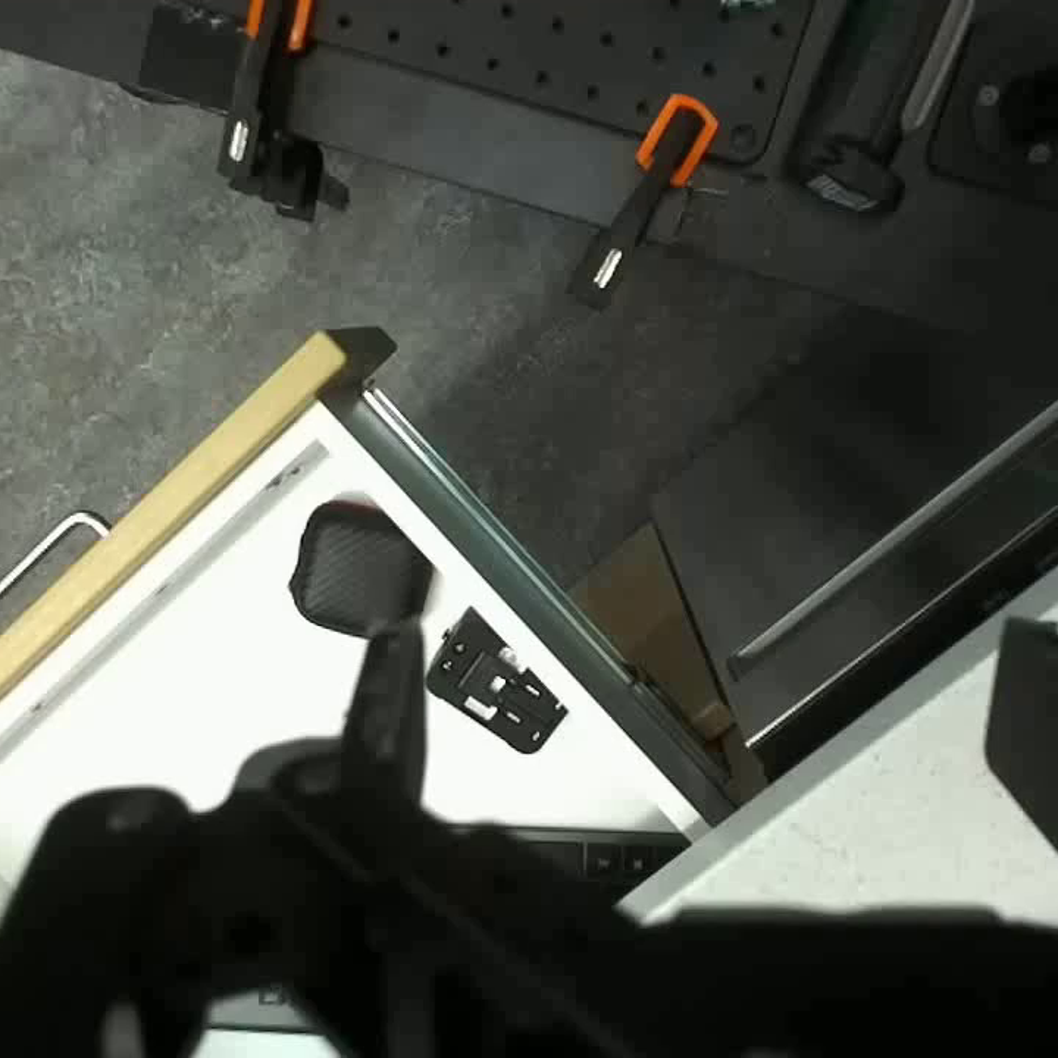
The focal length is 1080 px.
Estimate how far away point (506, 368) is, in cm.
130.4
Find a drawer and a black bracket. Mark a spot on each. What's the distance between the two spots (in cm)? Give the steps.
Drawer: pixel (163, 670), depth ≈ 63.2 cm
Black bracket: pixel (484, 685), depth ≈ 57.9 cm
Offset across the image ≈ 18.8 cm
Depth offset = 63.2 - 57.9 = 5.3 cm
Straight-line distance = √(offset across the image² + depth offset²) = √(18.8² + 5.3²) = 19.5 cm
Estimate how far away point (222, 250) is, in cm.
130.2
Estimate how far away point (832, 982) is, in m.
0.088
